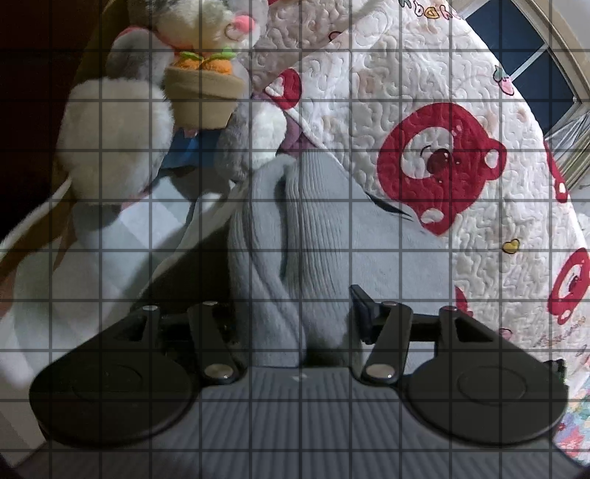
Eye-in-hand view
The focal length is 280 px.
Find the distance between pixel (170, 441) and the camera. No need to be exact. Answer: 37 millimeters
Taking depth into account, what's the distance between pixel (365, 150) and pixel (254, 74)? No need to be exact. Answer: 218 millimeters
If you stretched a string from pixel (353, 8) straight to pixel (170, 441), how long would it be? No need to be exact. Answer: 533 millimeters
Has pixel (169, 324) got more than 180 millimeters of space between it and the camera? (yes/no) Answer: no
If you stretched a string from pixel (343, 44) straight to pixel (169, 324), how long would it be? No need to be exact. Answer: 450 millimeters
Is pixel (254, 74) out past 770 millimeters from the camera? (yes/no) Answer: no
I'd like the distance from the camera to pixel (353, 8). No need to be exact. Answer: 352 millimeters
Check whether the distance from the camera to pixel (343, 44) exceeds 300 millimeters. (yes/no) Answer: yes
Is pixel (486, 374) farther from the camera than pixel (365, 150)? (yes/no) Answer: no
